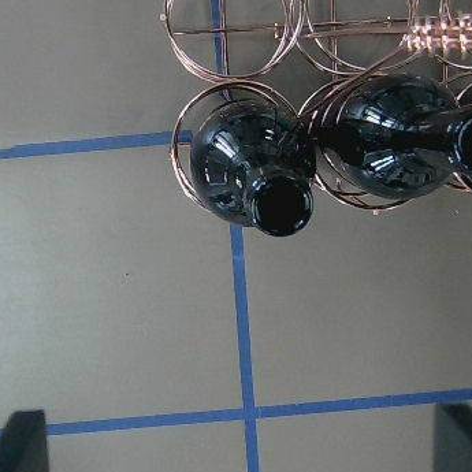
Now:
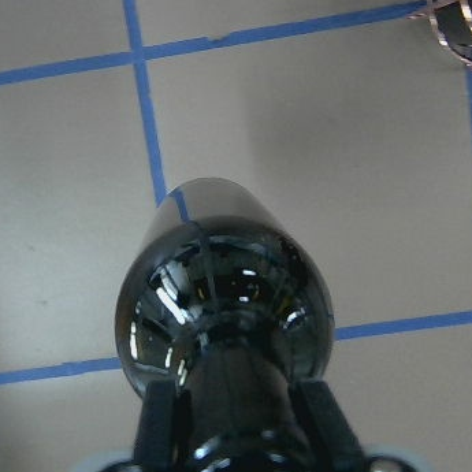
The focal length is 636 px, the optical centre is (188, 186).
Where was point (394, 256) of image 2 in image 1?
[159, 357]
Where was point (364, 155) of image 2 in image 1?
[135, 264]
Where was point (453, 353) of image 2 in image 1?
[210, 447]
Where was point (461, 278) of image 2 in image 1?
[219, 380]
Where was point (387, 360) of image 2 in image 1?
[151, 451]
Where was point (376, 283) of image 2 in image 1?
[143, 381]
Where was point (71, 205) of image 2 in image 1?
out of view
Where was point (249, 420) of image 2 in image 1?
moved
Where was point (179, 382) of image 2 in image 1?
moved
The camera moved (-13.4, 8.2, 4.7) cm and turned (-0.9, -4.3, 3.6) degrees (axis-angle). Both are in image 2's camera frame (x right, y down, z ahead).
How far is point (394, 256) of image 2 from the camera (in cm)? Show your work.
Same point in image 1: (159, 357)
Lens distortion: small
Corrected for the turn = (159, 357) rotated by (0.9, 4.3, -3.6) degrees = (217, 346)
Shift in x = 217 − 394 = -177 px
Pixels from centre = 217 − 188 = 29 px
Depth = (focal length × move right − pixels from centre × move ahead) ÷ shift = (636 × (-13.4) − 29 × 4.7) ÷ (-177) = (-8522.4 − 136.3) ÷ (-177) = -8658.7 ÷ (-177) = 48.9 cm
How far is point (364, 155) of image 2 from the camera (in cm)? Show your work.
Same point in image 1: (135, 264)
Lens distortion: small
Corrected for the turn = (135, 264) rotated by (0.9, 4.3, -3.6) degrees = (188, 255)
Shift in x = 188 − 364 = -176 px
Pixels from centre = 188 − 188 = 0 px
Depth = (focal length × move right − pixels from centre × move ahead) ÷ shift = (636 × (-13.4) − 0 × 4.7) ÷ (-176) = (-8522.4 − 0) ÷ (-176) = -8522.4 ÷ (-176) = 48.4 cm
